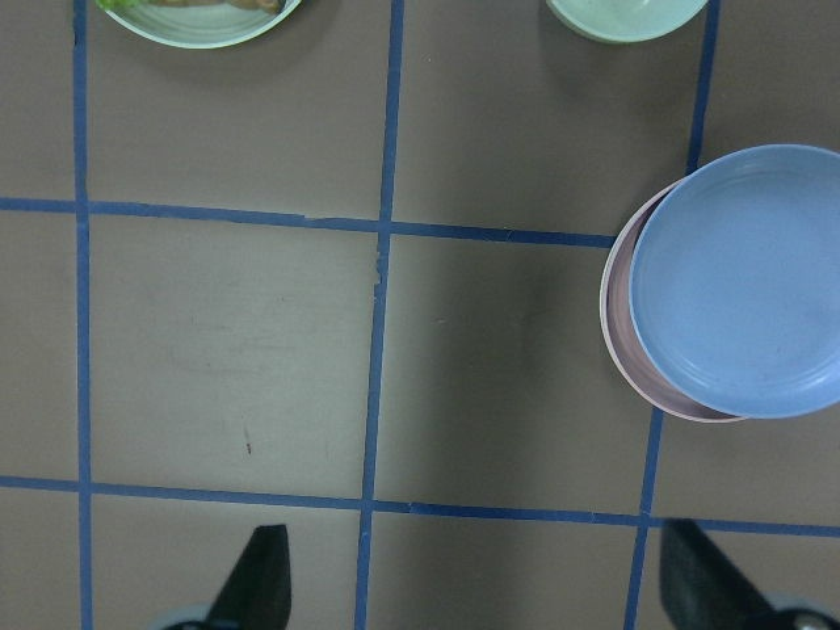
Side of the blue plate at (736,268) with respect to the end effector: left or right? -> right
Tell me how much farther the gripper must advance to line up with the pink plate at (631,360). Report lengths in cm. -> 32.2 centimeters
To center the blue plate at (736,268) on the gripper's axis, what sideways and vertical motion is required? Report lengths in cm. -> right 23.7 centimeters; up 6.2 centimeters
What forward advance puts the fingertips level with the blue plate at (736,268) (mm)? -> 330 millimeters
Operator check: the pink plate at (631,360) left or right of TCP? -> right
